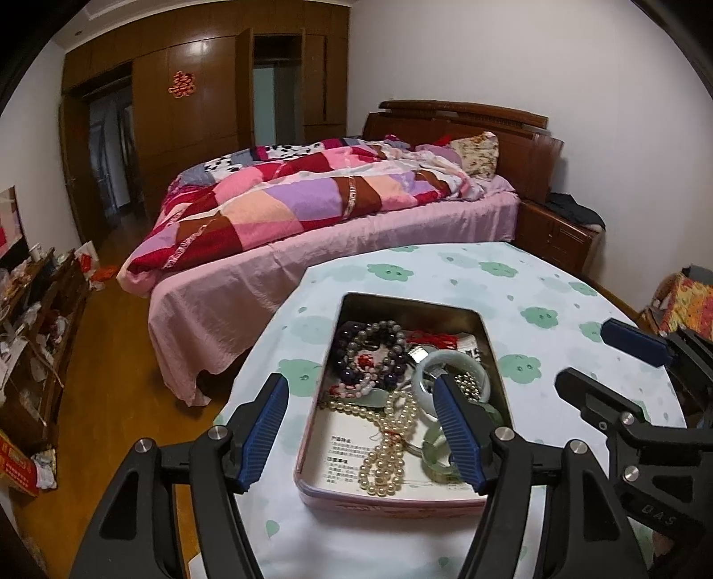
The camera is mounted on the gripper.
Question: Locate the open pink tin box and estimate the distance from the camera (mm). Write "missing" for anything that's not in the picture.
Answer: (392, 501), 123 millimetres

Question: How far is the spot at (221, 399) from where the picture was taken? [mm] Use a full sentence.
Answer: The camera sees the spot at (221, 399) at a depth of 871 millimetres.

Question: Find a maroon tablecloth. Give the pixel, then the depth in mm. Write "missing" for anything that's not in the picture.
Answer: missing

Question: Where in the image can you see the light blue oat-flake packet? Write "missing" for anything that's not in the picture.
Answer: missing

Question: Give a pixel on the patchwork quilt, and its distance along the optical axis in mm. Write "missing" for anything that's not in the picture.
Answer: (312, 201), 859 millimetres

